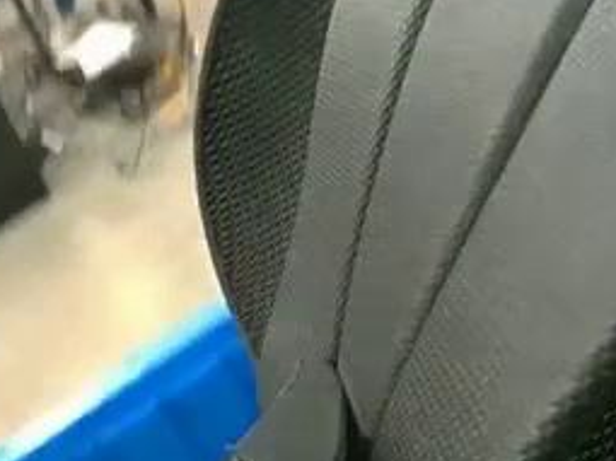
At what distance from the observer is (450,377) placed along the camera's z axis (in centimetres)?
7.9

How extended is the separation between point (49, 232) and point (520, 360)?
2634 mm

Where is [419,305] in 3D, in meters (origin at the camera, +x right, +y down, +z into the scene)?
(0.012, 0.008, 0.086)

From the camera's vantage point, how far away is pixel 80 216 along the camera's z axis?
258.6cm

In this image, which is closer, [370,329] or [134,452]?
[370,329]

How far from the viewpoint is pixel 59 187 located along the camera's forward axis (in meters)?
2.787

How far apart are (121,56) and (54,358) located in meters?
1.497

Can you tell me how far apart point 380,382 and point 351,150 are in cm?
3.1

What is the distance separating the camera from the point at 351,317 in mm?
99

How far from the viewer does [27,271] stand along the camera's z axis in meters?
2.426

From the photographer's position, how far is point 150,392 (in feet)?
1.018

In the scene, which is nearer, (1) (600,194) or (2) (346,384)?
(1) (600,194)

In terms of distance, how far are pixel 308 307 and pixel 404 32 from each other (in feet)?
0.126

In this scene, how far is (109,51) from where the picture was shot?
10.481 ft

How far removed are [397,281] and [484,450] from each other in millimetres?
25

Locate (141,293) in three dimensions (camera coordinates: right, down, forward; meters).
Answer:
(-0.470, 0.177, 2.186)

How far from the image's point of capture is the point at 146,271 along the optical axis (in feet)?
7.416

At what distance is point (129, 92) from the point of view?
314.2 cm

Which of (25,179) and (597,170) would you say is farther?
(25,179)

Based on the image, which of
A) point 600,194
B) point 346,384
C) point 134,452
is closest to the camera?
point 600,194

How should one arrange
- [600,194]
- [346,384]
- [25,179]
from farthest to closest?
[25,179]
[346,384]
[600,194]

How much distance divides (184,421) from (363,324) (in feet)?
0.782

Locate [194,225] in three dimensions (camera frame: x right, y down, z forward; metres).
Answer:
(-0.346, -0.014, 2.371)
